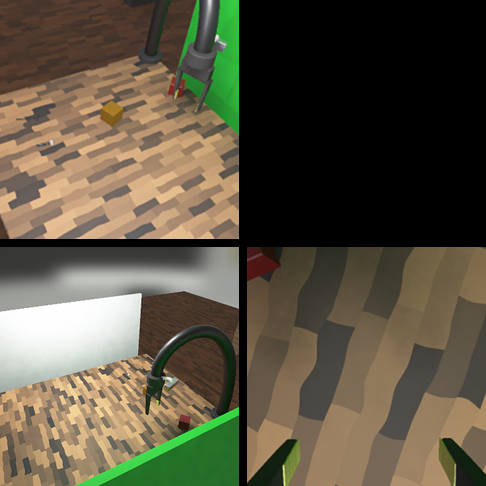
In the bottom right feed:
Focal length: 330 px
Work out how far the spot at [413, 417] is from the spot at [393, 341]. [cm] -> 6.2 cm
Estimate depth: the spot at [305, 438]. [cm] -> 25.8 cm
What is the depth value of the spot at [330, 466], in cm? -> 26.1 cm
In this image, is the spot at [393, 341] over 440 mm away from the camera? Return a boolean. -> false
